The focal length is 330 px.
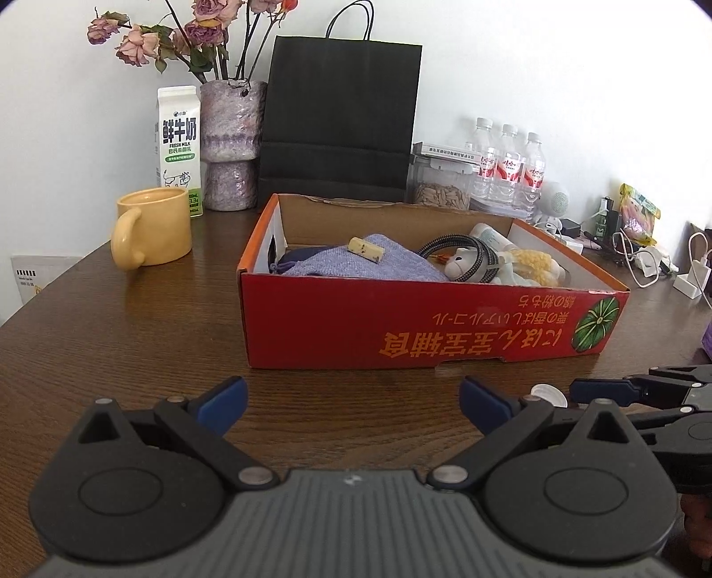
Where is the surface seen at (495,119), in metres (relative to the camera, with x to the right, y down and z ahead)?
(0.301, -0.378, 0.588)

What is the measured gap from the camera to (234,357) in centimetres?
22.1

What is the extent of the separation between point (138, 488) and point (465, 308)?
0.197 metres

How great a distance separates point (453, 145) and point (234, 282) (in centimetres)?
53.4

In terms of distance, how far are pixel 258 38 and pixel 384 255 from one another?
0.543 m

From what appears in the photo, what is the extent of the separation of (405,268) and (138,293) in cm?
26.3

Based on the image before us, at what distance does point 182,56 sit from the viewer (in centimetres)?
39.7

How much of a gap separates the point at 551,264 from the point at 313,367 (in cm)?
22.8

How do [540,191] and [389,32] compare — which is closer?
[389,32]

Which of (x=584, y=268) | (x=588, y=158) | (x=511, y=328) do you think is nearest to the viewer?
(x=511, y=328)

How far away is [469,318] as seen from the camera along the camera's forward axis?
0.686ft

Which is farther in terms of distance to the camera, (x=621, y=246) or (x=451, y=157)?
(x=621, y=246)

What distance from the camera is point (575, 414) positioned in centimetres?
8.0

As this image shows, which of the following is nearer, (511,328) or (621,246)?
(511,328)

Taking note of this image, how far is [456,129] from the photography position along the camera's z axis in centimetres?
60.1

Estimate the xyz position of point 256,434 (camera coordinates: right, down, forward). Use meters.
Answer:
(-0.054, 0.076, 0.167)

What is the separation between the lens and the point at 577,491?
1.76 inches

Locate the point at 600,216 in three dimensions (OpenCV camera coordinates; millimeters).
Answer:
(626, -204, 657)

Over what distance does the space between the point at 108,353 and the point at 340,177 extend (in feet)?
1.476

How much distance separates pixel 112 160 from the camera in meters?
0.577

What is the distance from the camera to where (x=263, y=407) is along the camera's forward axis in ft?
0.607

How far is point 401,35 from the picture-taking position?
505 mm

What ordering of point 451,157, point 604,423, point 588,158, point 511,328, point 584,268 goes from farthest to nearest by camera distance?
point 588,158, point 451,157, point 584,268, point 511,328, point 604,423
